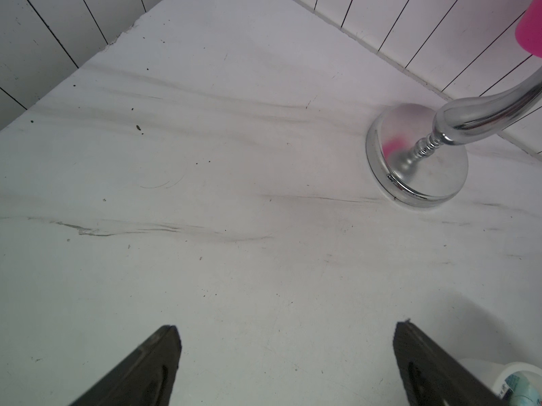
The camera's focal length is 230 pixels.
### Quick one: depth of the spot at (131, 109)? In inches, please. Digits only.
11.1

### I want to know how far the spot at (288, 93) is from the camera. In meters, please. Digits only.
0.325

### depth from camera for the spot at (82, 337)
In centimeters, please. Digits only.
21.0

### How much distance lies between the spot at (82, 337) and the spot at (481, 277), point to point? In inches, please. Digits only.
17.7

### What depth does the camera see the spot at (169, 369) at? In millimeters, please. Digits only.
91

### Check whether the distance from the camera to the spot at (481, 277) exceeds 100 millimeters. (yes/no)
yes

